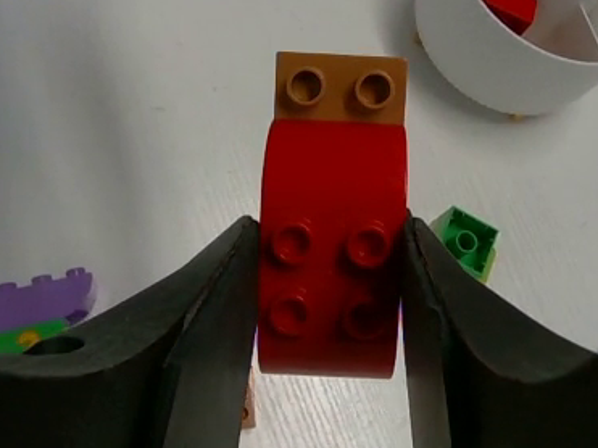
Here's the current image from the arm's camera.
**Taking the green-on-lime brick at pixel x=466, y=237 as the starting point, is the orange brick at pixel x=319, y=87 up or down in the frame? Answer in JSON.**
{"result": "up"}

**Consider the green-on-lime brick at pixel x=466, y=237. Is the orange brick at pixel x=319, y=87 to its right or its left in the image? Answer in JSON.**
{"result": "left"}

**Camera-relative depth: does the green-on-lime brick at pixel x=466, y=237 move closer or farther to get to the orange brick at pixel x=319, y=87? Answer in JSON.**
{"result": "closer"}

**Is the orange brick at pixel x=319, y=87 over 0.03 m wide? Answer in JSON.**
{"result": false}

